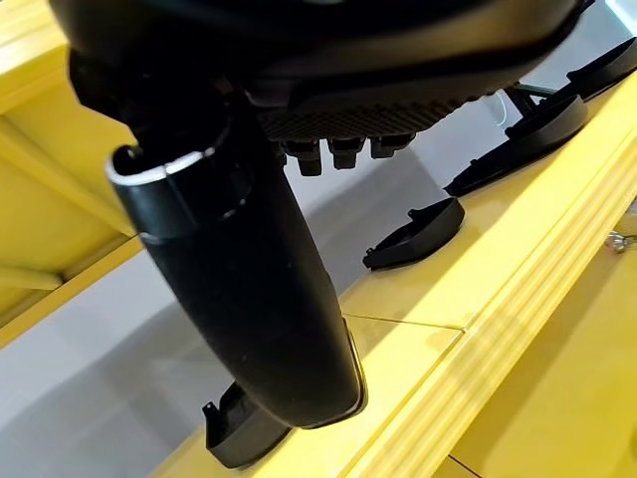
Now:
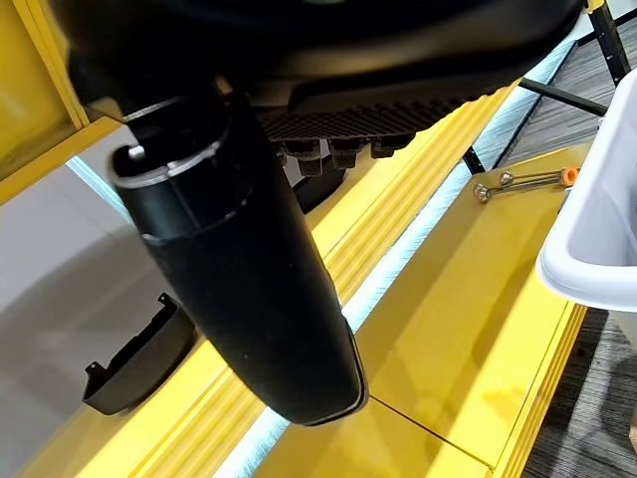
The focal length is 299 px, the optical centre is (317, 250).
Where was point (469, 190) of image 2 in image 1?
hidden
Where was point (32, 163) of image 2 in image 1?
hidden
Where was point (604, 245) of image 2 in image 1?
out of view
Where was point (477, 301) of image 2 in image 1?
[632, 376]
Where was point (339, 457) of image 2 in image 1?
out of view
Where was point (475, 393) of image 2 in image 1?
out of view
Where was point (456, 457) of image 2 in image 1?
out of view
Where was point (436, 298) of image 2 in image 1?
[570, 367]
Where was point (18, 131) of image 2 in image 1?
hidden
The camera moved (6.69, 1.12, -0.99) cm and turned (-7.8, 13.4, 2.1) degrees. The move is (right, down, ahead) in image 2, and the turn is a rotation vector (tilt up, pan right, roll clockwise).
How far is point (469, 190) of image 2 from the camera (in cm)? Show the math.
Match in image 1: hidden, so can't triangulate
Depth ~ 100.5 cm
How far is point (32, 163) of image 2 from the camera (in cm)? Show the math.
Match in image 1: hidden, so can't triangulate
Depth ~ 51.2 cm
